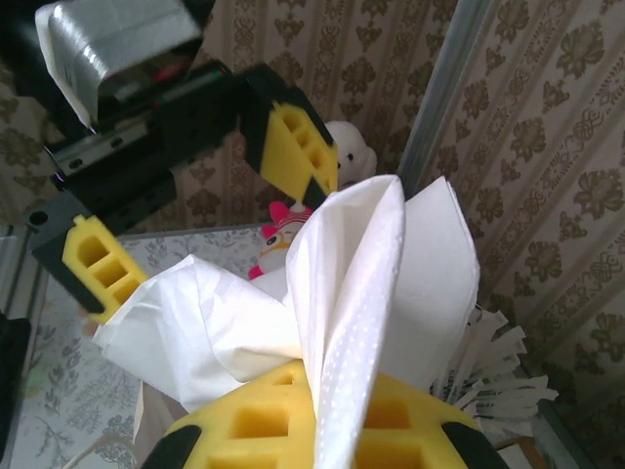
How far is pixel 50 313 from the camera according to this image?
57.2 cm

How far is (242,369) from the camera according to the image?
0.099 metres

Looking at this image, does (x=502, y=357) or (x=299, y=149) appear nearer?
(x=299, y=149)

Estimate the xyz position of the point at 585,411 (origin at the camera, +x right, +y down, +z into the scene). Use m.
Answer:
(0.401, 0.264, 0.560)

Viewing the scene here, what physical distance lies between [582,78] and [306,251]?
606 millimetres

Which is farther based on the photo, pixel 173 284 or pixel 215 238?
pixel 215 238

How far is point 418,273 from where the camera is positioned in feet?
0.491

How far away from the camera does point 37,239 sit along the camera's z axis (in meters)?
0.144

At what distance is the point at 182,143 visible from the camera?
199 mm

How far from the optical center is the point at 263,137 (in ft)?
0.714

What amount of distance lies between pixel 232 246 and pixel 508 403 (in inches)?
20.54

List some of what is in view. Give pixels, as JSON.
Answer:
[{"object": "white napkin", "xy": [361, 263]}]

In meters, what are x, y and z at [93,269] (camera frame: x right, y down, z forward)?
(-0.087, 0.014, 0.149)

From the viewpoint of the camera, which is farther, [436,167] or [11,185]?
[436,167]

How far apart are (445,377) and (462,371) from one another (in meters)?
0.022

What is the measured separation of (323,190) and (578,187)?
1.639 feet

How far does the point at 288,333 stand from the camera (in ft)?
0.303

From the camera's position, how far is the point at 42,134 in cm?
59.2
